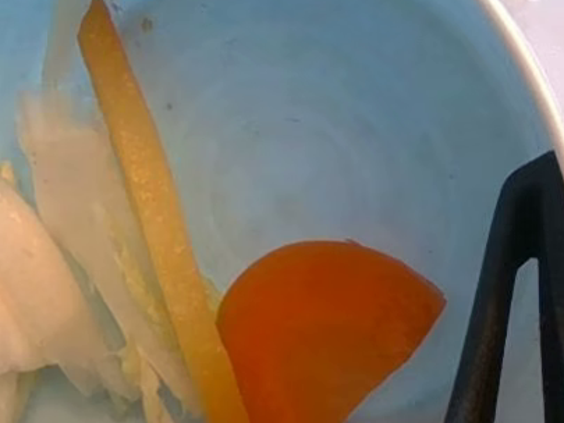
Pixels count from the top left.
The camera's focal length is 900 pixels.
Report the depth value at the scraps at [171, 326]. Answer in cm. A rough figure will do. It's about 17 cm away.
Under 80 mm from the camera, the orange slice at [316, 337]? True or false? false
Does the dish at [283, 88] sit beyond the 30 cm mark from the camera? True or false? false
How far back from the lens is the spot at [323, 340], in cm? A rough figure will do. I'd say 17 cm.
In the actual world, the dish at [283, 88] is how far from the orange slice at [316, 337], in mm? About 45 mm.
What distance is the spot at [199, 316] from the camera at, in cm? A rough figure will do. The depth is 17 cm.
